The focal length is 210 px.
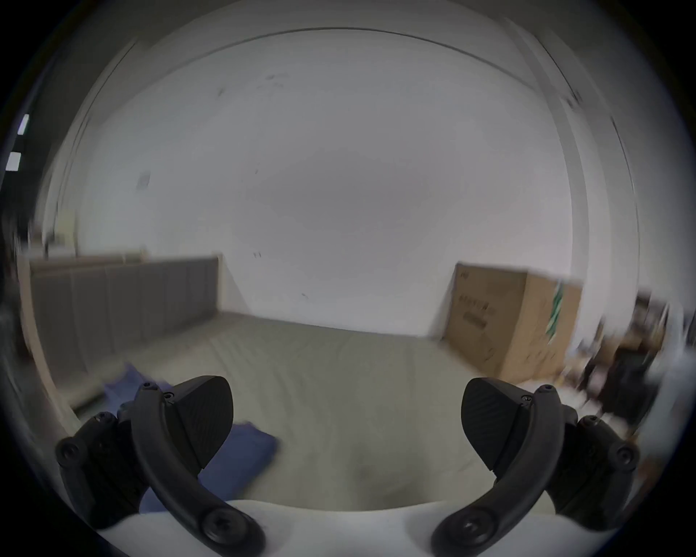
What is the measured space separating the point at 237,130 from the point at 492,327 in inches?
78.04

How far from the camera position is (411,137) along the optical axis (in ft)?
3.63

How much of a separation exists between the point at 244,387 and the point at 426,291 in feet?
3.60

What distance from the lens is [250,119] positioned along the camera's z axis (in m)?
1.08

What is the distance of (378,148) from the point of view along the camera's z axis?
1122mm

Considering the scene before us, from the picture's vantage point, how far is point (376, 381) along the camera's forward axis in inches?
27.11

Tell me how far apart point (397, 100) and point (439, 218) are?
917 millimetres

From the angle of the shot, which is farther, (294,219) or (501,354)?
(294,219)

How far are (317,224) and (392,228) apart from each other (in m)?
0.45

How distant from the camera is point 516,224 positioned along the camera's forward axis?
1147mm

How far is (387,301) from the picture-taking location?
1.23 metres

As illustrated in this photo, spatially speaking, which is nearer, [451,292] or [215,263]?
[215,263]

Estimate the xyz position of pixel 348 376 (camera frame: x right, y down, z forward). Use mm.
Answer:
(1, 359, 704)

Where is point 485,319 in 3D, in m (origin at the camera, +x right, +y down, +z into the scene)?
(0.660, 0.193, 0.838)

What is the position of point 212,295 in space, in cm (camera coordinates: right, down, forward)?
(-84.0, 10.0, 109.0)

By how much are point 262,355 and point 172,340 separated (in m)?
0.43

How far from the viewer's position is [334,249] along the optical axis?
1.20 m

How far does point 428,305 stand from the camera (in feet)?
4.05

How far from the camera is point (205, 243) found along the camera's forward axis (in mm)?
1176

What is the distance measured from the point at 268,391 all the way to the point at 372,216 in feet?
3.38
